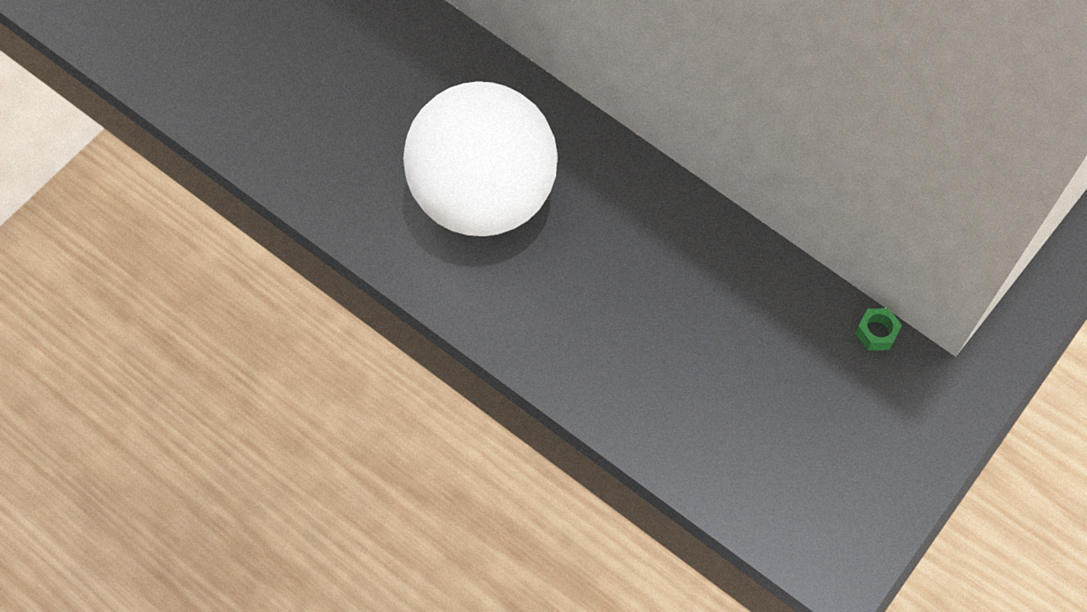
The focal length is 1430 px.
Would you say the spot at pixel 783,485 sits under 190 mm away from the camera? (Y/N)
N
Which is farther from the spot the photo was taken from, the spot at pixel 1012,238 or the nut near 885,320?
nut near 885,320
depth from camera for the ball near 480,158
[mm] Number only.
351
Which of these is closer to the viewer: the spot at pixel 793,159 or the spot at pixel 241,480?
spot at pixel 793,159
